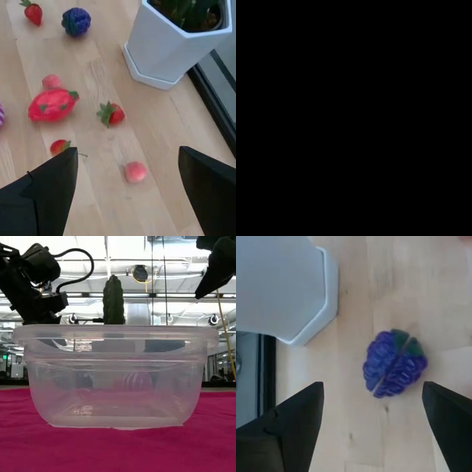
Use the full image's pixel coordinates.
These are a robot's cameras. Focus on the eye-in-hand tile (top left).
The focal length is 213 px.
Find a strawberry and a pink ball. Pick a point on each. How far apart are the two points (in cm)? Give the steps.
Strawberry: pixel (112, 113), depth ≈ 32.7 cm
Pink ball: pixel (137, 172), depth ≈ 30.3 cm
Gap in the image plane ≈ 9.1 cm
Depth gap = 32.7 - 30.3 = 2.4 cm
Total distance = sqrt(gap in the image plane^2 + depth gap^2) = sqrt(9.1^2 + 2.4^2) = 9.4 cm
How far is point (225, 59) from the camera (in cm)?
171.1
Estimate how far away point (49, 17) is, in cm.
41.3
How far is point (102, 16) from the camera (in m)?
0.444
